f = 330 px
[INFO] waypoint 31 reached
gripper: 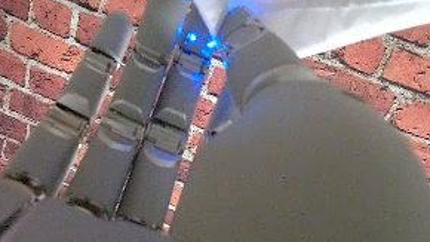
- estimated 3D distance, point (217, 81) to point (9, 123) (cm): 52.1
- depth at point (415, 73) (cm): 66.8
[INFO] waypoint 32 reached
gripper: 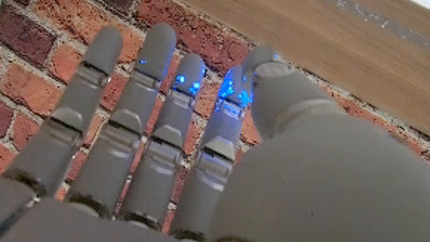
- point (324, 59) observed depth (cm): 44.6
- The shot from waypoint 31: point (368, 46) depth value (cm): 65.9
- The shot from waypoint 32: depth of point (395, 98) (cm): 44.3
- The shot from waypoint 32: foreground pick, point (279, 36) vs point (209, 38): point (279, 36)
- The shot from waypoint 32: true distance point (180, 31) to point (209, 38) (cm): 4.8
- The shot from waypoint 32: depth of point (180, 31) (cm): 53.4
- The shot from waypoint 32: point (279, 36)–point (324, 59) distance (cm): 6.2
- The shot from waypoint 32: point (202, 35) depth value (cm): 53.4
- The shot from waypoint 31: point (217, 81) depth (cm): 68.2
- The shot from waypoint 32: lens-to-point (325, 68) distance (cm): 47.4
